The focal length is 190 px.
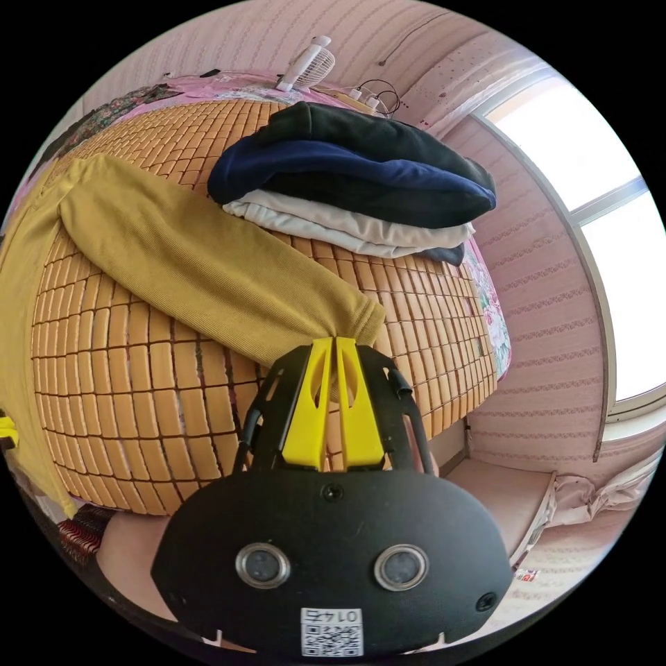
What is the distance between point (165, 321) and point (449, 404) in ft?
1.163

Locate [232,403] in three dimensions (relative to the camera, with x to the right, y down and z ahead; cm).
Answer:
(-8.6, 5.4, 14.7)

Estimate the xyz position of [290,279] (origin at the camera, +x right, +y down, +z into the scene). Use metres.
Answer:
(-0.043, -0.059, 0.180)

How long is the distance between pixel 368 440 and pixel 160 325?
0.186m

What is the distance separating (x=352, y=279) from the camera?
219mm

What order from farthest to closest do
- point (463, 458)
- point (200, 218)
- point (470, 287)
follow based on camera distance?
1. point (463, 458)
2. point (470, 287)
3. point (200, 218)

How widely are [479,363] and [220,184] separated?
1.458 ft

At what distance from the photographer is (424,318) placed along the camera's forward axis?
0.258m

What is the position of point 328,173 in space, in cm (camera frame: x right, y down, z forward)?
(-0.5, -15.0, 13.8)

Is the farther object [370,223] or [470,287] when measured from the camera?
[470,287]

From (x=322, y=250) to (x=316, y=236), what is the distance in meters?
0.018

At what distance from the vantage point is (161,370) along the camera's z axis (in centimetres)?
12.6

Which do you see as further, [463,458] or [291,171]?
[463,458]

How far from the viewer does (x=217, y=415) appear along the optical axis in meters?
0.139

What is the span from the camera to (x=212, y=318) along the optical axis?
0.144 metres

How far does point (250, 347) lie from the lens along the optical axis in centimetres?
15.2

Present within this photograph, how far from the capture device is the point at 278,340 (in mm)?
164

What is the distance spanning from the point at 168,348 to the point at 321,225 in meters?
0.198

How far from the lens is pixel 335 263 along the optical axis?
0.701 ft

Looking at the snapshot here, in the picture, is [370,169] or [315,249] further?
[315,249]

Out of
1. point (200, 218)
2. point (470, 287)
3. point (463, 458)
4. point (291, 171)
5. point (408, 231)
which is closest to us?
point (291, 171)

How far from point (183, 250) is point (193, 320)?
0.220 ft

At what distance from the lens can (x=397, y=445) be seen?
2.37 inches
